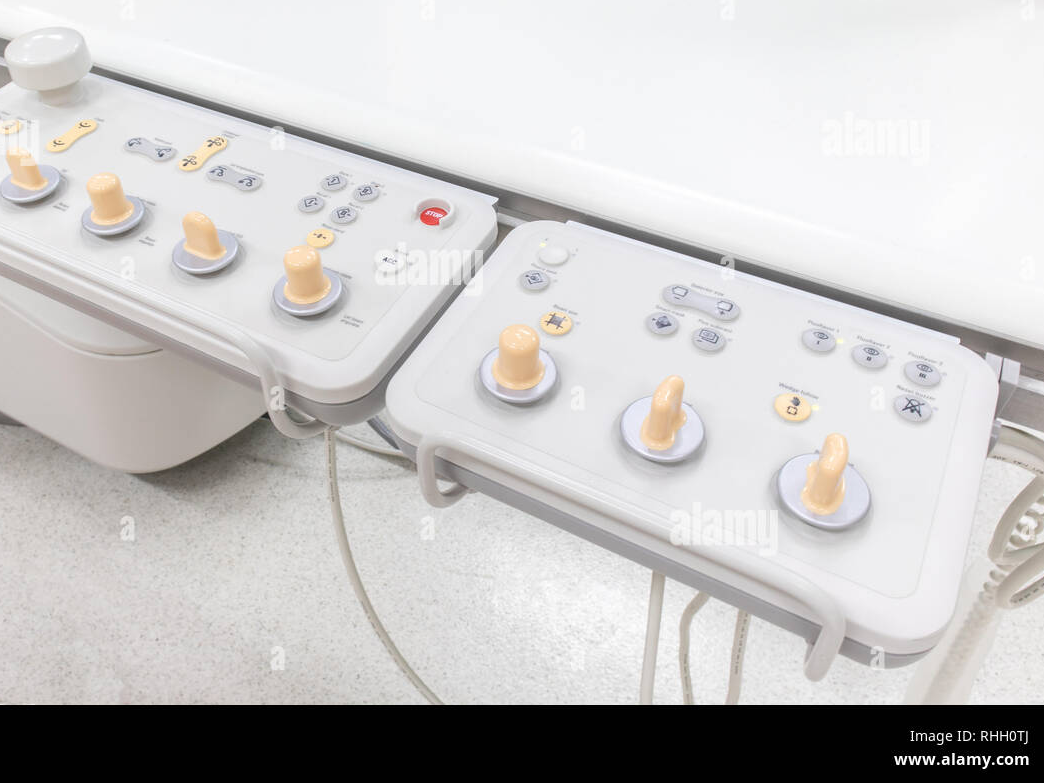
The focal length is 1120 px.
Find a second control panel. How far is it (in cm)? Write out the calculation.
Location: (715, 420)
Edge pixels: (434, 326), (970, 508)
Size in the image = √((970 − 434)² + (508 − 326)²) = 566 px
Actual size ≈ 34.2 cm
Depth = focal length × actual size ÷ size in the image = 1120 × 34.2 ÷ 566 = 67.7 cm
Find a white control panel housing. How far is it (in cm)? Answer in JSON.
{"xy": [238, 195], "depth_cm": 83.8}
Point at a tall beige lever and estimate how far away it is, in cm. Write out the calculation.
Location: (827, 477)
Edge pixels: (817, 513), (839, 434)
Size in the image = √((839 − 817)² + (513 − 434)²) = 82 px
Actual size ≈ 4.5 cm
Depth = focal length × actual size ÷ size in the image = 1120 × 4.5 ÷ 82 = 61.5 cm
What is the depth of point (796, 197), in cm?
77.5
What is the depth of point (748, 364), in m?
0.704
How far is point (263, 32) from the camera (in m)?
0.976
